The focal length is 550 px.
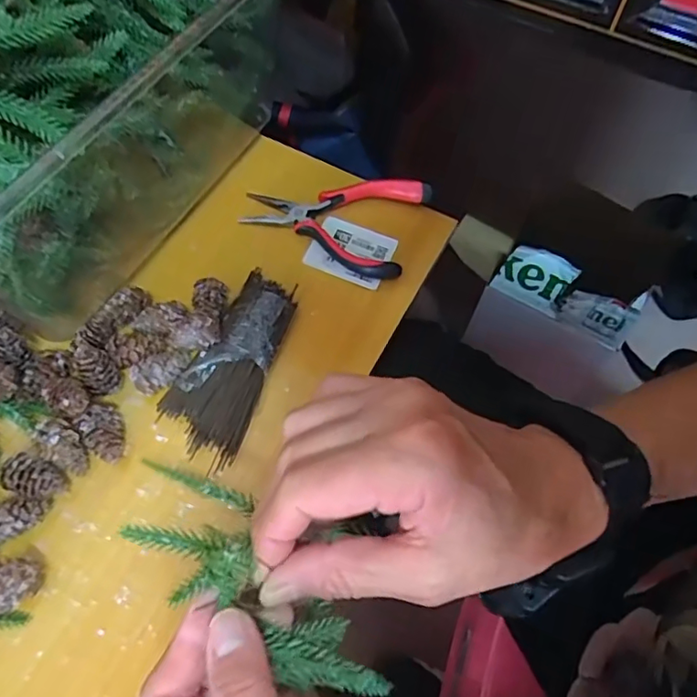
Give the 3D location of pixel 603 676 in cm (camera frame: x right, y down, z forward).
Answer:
(14.8, 19.0, 32.2)

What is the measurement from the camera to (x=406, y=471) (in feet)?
0.568

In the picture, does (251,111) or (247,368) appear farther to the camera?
(251,111)

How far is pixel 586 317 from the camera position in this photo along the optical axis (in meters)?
0.670

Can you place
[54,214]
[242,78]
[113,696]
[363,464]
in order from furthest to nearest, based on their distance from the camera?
[242,78] → [54,214] → [113,696] → [363,464]

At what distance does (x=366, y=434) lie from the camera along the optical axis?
0.191 metres

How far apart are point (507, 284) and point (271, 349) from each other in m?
0.441

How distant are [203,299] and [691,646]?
33.0 cm

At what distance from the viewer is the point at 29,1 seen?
0.298 meters

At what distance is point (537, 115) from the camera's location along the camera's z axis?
0.847 m

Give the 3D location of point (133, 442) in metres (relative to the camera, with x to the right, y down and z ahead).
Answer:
(-0.133, 0.058, 0.342)

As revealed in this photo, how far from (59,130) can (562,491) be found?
0.282m

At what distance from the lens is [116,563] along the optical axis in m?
0.308

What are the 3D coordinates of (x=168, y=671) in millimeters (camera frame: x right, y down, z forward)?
(-60, 109, 186)

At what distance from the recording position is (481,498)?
179 mm

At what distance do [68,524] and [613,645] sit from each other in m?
0.330

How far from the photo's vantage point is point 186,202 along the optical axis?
0.406 meters

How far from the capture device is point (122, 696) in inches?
11.08

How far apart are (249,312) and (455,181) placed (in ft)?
1.969

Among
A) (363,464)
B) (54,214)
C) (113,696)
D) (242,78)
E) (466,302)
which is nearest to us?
(363,464)

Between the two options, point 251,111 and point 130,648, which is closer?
point 130,648

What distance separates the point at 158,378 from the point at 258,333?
0.068 m

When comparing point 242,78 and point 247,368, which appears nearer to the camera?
point 247,368
